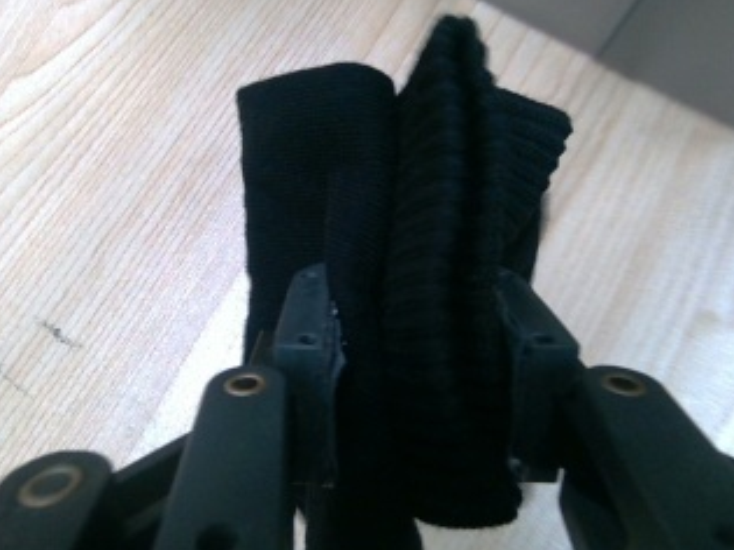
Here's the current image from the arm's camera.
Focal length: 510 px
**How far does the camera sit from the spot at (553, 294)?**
14.9 cm, roughly.

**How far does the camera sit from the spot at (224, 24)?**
16.5 cm, roughly.

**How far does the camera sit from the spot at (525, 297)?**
9.1 cm, roughly.

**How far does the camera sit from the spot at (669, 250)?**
14.7 cm, roughly.

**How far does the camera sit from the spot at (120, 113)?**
16.4 cm, roughly.

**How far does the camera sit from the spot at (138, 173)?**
16.2 cm, roughly.

